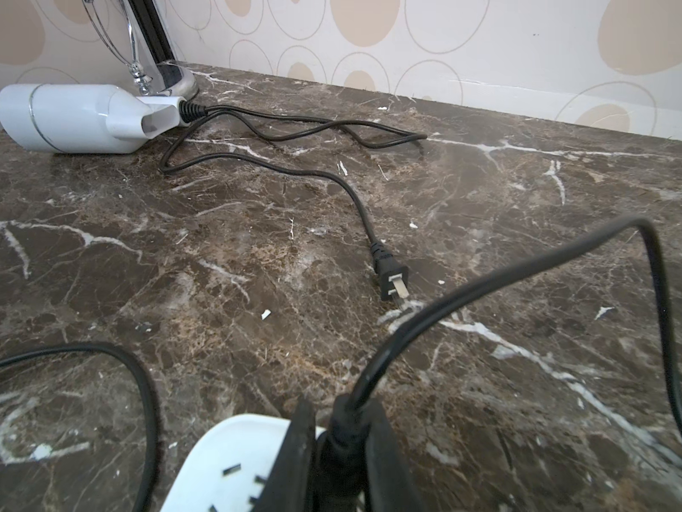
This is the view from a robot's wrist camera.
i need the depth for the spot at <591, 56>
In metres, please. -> 0.336 m
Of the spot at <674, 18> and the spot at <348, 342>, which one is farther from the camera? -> the spot at <674, 18>
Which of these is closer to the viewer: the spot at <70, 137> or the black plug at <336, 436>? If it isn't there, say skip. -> the black plug at <336, 436>
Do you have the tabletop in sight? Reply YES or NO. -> YES
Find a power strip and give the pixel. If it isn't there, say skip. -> <219, 465>
